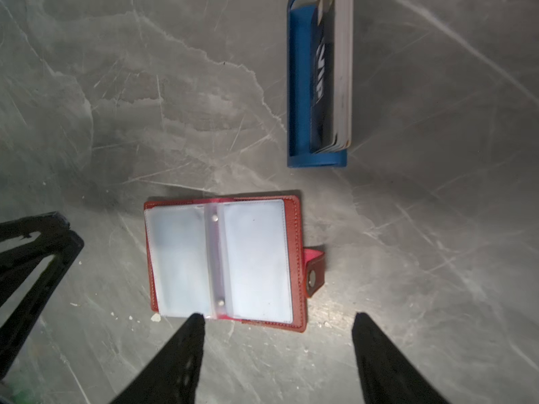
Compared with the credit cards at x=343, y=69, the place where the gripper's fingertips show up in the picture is lower.
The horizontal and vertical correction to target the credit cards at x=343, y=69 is 0.035 m right and 0.090 m up.
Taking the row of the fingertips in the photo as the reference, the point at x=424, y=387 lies below it.
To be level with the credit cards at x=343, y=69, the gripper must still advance 0.062 m.
